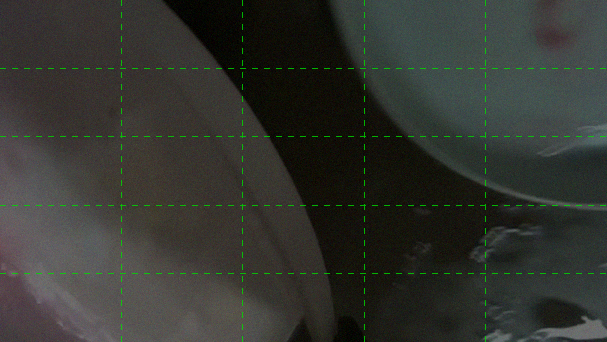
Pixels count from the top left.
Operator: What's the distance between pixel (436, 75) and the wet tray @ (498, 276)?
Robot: 8.8 centimeters.
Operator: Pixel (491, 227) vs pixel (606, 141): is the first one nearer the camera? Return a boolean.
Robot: False
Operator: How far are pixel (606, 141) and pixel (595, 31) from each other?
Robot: 3.9 centimeters.
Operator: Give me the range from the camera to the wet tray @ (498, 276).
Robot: 17.0 centimeters.
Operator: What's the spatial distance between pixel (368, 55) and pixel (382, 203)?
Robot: 6.0 centimeters.
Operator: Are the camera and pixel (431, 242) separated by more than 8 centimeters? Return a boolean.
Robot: True
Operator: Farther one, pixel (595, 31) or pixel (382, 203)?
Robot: Pixel (382, 203).
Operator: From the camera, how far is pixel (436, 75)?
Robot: 15.1 centimeters.
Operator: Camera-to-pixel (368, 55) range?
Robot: 15.6 centimeters.
